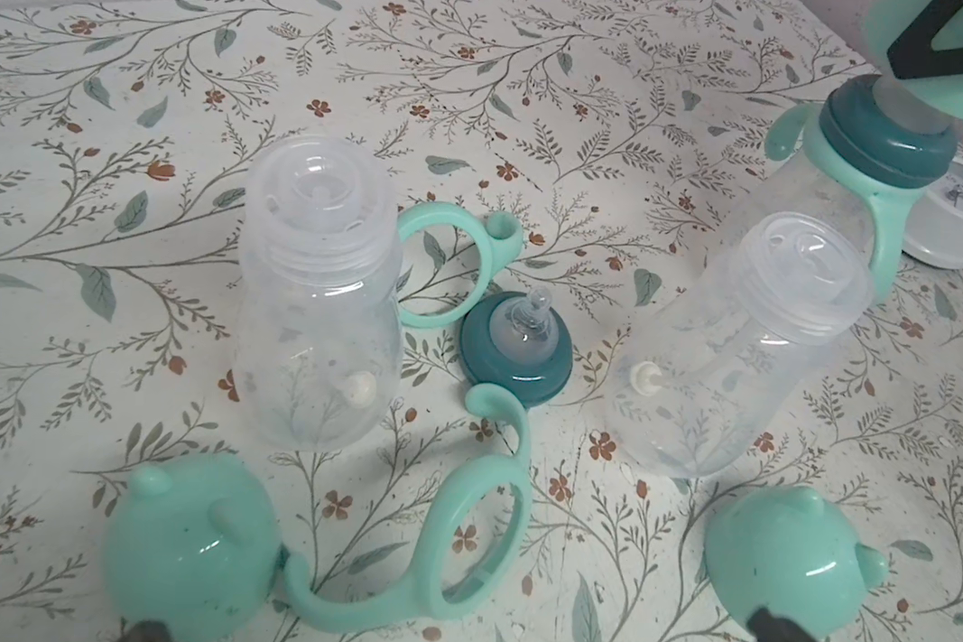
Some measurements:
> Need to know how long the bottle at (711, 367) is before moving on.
142 mm
